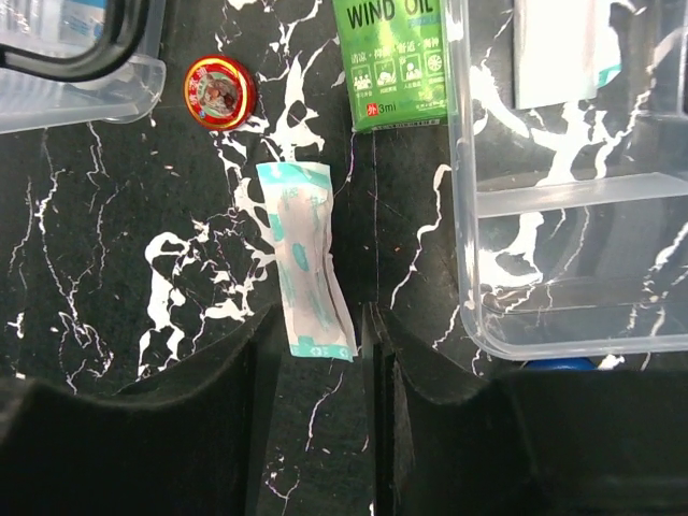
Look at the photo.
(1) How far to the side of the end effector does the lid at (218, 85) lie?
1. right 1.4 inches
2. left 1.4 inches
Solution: 2
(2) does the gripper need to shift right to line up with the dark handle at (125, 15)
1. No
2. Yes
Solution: 1
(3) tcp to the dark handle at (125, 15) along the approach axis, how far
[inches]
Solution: 0.5 inches
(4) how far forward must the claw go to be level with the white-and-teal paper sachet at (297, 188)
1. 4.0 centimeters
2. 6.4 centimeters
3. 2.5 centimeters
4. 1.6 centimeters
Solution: 1
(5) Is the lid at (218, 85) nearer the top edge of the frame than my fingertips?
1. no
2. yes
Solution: 2
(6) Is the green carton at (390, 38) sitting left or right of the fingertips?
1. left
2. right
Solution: 2
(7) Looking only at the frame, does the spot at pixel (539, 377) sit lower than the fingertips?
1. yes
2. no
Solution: 1
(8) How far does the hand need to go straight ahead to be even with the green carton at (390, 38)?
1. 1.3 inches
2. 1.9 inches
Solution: 2
